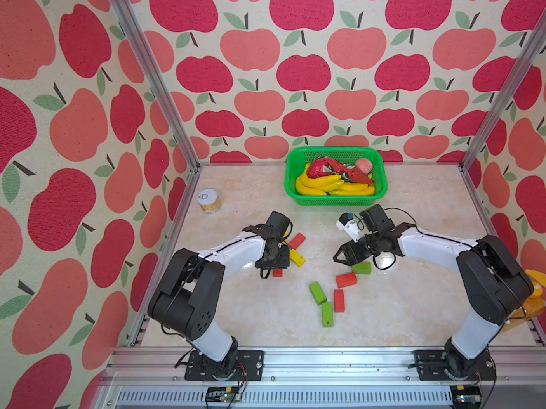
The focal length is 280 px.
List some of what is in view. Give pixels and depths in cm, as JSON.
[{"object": "green plastic basket", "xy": [296, 158], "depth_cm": 115.3}, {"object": "red snack packet", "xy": [320, 167], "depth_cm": 110.4}, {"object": "pink peach toy", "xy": [366, 165], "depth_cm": 113.5}, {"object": "yellow banana bunch", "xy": [335, 185], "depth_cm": 104.9}, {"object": "red block", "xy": [339, 295], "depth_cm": 86.3}]
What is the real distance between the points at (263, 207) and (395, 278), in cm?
54.1
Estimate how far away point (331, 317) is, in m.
0.823
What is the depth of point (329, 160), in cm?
109.5
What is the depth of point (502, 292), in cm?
48.0
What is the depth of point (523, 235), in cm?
92.7
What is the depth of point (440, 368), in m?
0.746
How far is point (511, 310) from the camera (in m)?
0.479
